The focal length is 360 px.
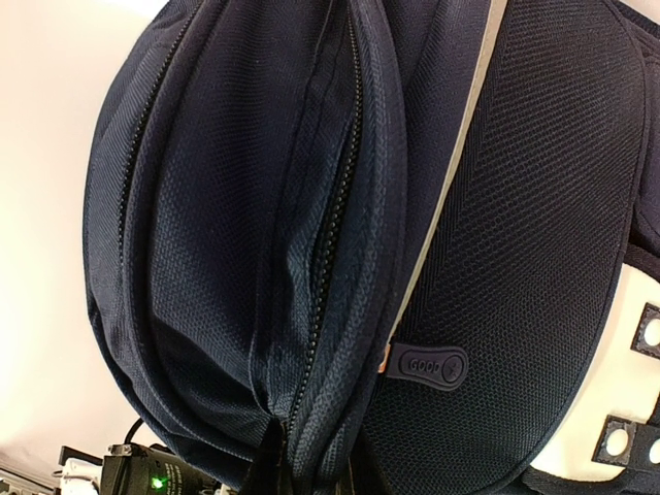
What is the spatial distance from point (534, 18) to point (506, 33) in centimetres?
2.2

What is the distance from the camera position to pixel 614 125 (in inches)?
4.79

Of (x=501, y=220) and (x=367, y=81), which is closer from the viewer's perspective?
(x=367, y=81)

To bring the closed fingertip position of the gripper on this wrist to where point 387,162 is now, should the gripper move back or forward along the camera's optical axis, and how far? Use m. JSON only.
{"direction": "back", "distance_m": 0.020}

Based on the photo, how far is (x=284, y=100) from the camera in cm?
9.1

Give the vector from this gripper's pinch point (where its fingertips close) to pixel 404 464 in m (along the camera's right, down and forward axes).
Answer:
(0.030, 0.034, 0.026)

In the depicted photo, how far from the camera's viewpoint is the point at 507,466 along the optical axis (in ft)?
0.423

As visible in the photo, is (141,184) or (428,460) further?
(428,460)

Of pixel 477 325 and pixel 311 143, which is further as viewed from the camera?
pixel 477 325

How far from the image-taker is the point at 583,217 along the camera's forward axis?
12.5 centimetres

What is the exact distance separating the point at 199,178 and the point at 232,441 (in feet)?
0.272

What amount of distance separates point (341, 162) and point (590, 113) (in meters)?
0.128

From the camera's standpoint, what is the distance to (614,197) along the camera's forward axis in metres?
0.127

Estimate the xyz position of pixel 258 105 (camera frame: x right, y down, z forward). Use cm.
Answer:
(-1.7, -3.8, 8.9)

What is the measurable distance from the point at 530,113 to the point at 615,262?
8.3 centimetres

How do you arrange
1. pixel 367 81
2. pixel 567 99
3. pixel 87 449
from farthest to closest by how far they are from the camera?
1. pixel 87 449
2. pixel 567 99
3. pixel 367 81

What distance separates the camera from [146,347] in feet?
0.302

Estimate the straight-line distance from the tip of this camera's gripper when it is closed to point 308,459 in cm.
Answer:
2.6

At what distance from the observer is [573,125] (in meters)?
0.119

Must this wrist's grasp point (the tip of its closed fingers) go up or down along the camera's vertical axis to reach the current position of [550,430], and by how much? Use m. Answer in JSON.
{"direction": "down", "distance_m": 0.035}

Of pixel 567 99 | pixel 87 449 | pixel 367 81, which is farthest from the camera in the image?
pixel 87 449

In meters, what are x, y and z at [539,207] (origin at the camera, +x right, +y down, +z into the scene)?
(0.085, -0.016, 0.121)

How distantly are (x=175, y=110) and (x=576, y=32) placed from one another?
6.78 inches

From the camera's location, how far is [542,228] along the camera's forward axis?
12.2cm

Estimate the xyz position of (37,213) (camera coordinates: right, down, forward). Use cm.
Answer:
(-51.2, -6.2, 49.5)

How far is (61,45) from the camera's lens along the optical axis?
0.456 metres

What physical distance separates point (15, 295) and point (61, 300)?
0.340ft
